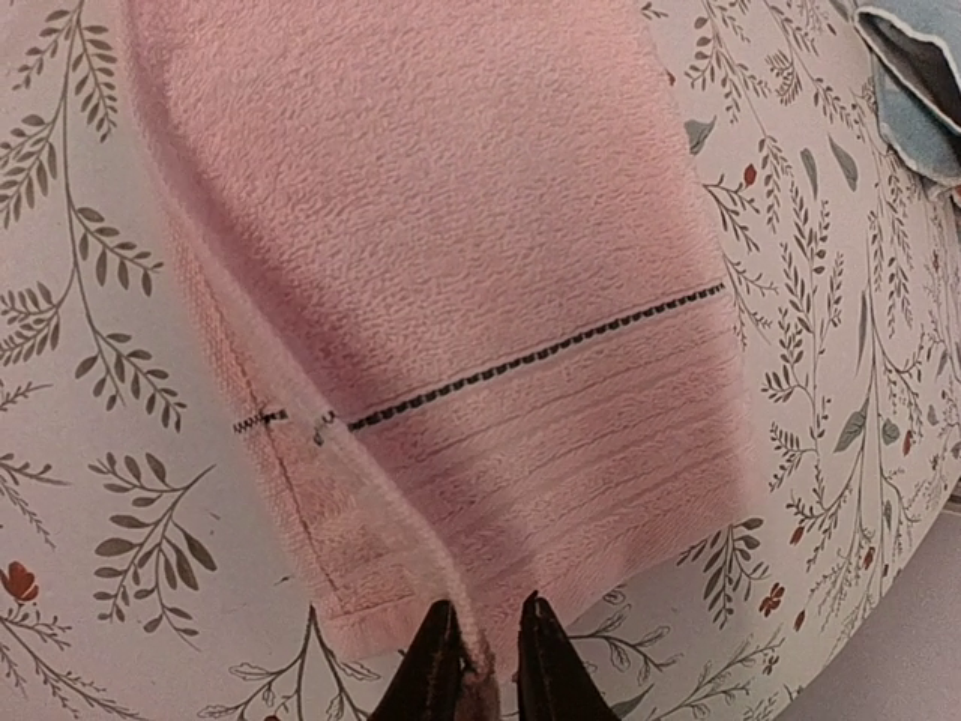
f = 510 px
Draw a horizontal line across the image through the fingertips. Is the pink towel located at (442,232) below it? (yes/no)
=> no
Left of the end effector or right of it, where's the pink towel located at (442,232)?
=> left
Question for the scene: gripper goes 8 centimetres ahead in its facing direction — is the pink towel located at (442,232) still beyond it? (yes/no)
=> no
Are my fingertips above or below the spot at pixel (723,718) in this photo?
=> above
